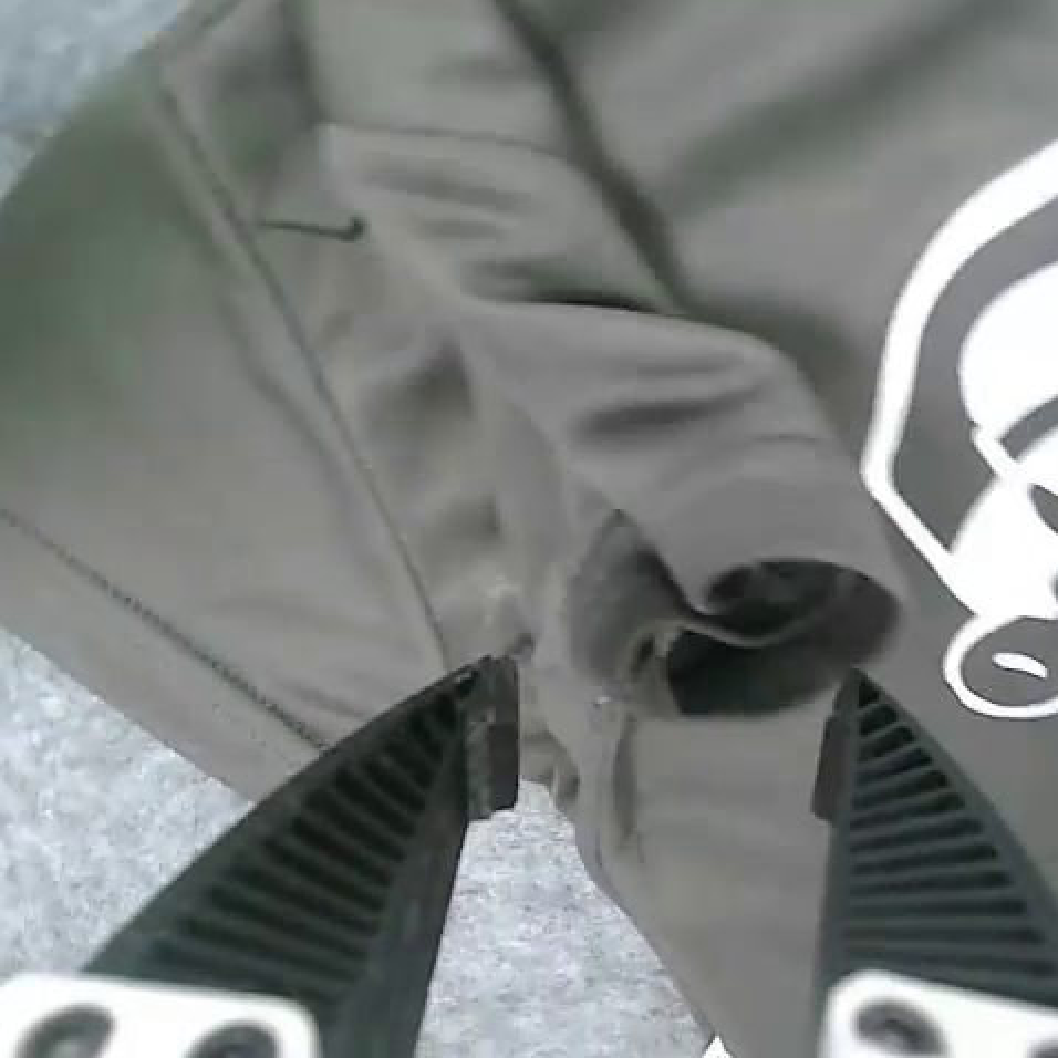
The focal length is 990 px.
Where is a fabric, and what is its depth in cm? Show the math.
Position in the image: (406, 337)
Edges: (96, 96), (905, 531)
Span in the image = sqrt((905 - 96)^2 + (531 - 96)^2) = 919 px
Real span: about 16.0 cm
Depth = focal length * real span / span in the image = 990 * 16.0 / 919 = 17.2 cm
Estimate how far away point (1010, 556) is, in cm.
19.2
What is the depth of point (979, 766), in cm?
21.3
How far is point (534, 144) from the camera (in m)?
0.161
